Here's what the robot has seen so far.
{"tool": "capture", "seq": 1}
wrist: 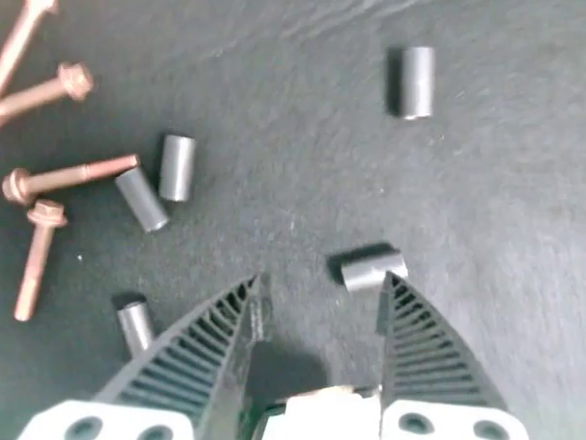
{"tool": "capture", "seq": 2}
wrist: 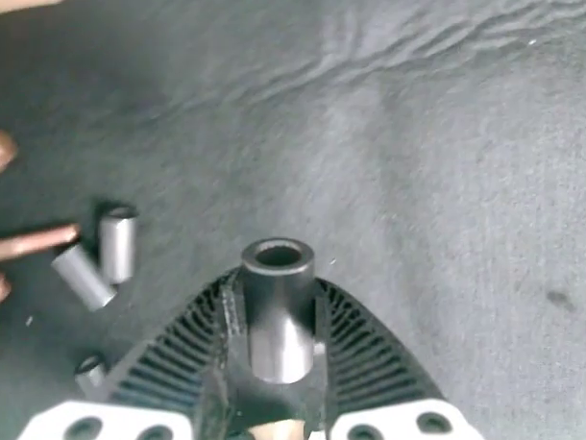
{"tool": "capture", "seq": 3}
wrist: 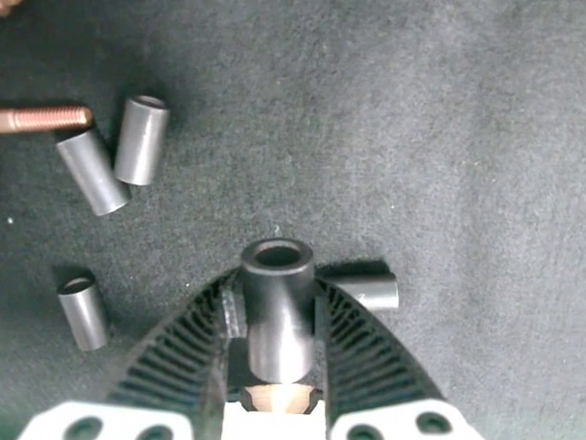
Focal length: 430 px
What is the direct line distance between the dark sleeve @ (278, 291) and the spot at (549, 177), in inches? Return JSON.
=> {"answer_in": 5.8}
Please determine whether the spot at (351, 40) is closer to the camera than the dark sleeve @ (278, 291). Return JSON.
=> {"answer": false}
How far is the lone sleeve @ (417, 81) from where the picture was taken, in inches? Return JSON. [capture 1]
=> {"answer_in": 9.2}
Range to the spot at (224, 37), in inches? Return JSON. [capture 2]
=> {"answer_in": 7.9}
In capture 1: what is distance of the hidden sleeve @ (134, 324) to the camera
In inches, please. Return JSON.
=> {"answer_in": 9.9}
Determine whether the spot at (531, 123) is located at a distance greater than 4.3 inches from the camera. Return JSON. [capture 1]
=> {"answer": true}
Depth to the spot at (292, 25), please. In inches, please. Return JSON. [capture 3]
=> {"answer_in": 6.8}
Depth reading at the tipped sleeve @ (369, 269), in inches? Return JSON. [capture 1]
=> {"answer_in": 9.3}
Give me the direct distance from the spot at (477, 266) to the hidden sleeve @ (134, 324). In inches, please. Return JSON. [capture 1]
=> {"answer_in": 7.8}
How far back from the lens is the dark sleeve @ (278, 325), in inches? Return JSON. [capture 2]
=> {"answer_in": 4.7}
